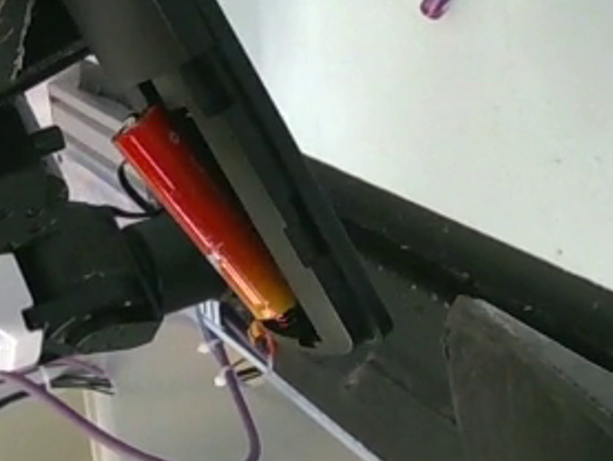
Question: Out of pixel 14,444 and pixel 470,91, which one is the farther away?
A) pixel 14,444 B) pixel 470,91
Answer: A

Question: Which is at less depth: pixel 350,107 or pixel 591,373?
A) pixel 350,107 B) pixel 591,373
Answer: B

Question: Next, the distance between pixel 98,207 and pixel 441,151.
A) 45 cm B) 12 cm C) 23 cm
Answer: C

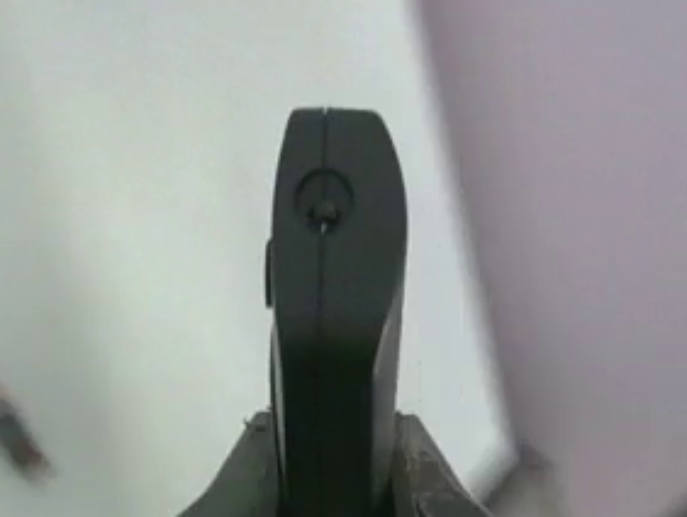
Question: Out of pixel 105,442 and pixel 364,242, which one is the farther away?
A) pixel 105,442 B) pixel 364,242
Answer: A

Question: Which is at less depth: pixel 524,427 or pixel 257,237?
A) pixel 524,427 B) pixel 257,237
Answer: B

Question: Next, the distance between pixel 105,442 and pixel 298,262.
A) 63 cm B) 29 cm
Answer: B

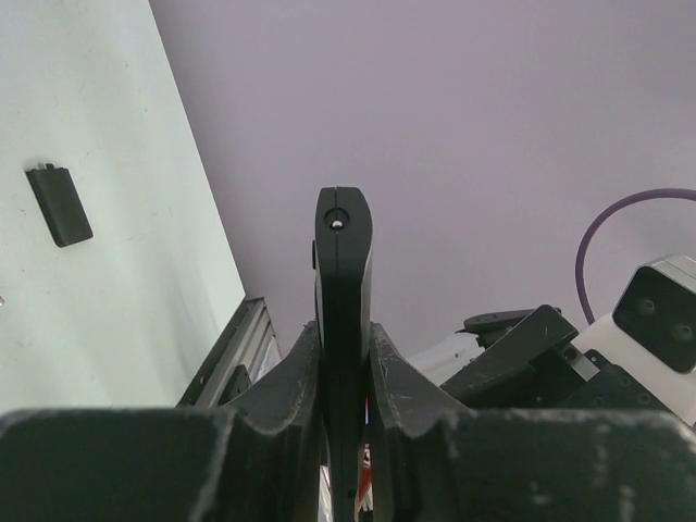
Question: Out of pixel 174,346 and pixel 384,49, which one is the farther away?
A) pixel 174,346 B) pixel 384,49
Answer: B

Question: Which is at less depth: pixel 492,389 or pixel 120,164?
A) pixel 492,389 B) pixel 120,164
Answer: A

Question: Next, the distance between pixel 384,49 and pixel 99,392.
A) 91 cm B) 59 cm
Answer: B

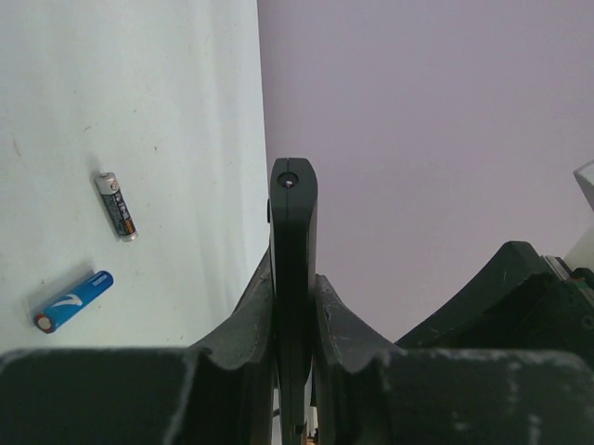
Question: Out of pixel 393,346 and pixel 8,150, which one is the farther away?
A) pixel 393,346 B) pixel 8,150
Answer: B

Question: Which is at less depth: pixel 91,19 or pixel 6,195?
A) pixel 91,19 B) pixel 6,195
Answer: B

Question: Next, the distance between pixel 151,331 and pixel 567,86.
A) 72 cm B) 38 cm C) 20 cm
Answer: A

